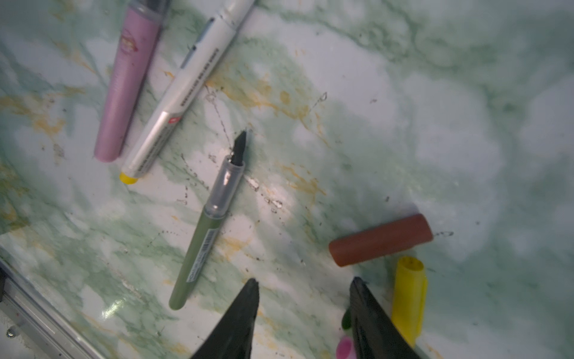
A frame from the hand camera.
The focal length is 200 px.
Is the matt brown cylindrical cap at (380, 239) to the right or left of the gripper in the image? right
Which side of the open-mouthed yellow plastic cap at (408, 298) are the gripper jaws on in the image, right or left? left
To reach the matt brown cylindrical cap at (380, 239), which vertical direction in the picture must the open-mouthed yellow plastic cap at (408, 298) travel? up
